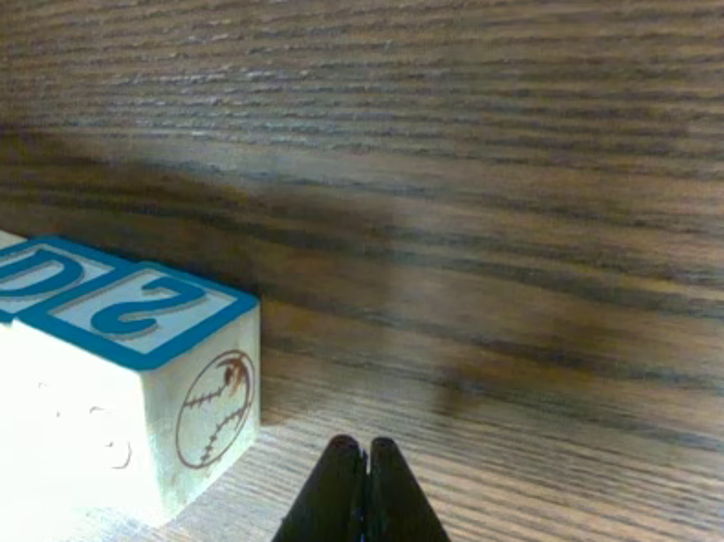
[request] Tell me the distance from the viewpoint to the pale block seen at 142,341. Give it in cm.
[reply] about 9.4 cm
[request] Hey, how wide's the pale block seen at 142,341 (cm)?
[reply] about 3.6 cm
